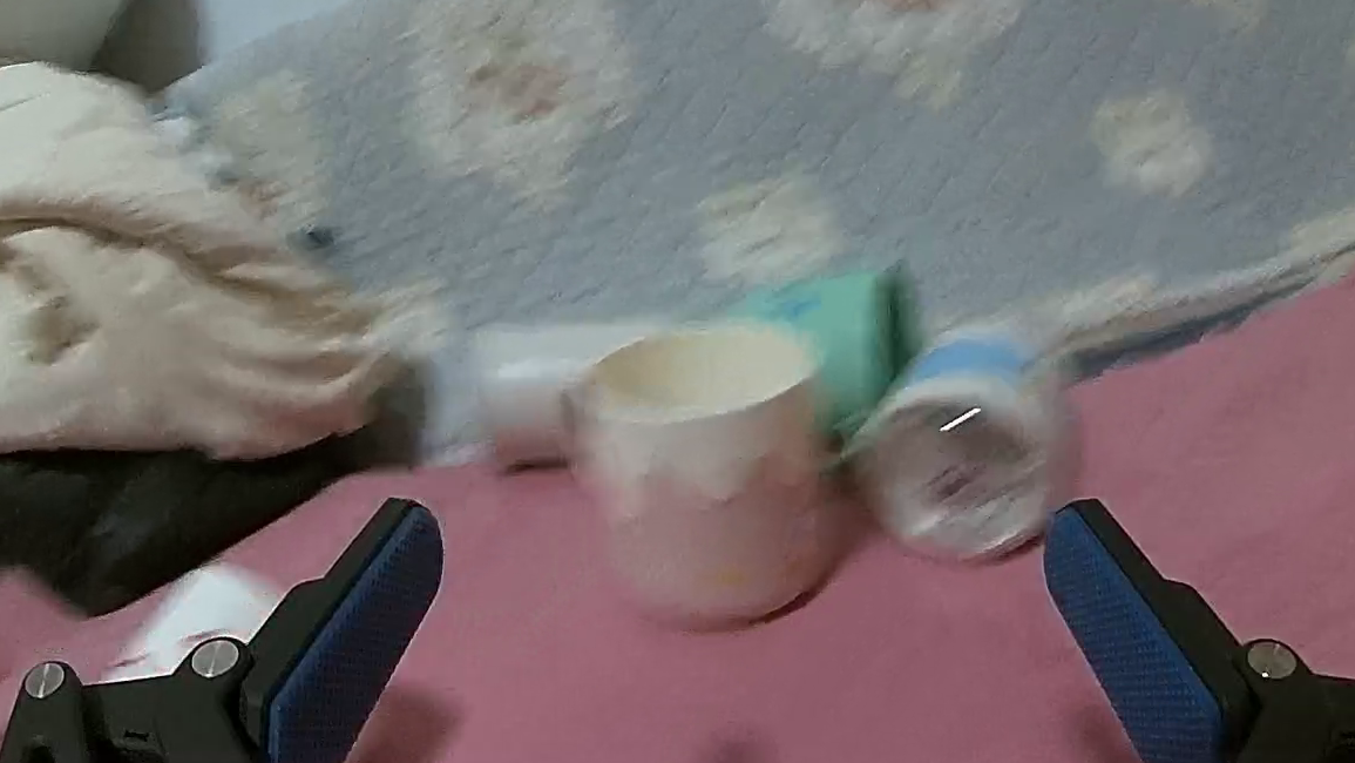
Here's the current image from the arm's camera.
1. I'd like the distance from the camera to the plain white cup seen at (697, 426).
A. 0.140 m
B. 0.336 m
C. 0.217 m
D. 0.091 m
C. 0.217 m
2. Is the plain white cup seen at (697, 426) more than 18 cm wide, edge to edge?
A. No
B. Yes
A. No
